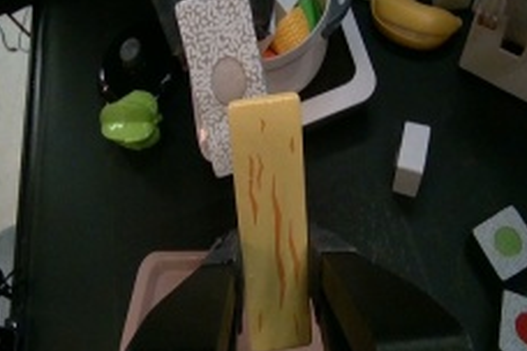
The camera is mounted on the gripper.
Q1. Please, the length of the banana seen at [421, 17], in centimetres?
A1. 7.3 cm.

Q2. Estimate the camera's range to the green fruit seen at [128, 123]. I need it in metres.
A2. 0.352 m.

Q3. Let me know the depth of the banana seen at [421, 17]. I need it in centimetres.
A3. 31.5 cm.

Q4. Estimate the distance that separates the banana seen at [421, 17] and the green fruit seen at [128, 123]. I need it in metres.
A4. 0.279 m.

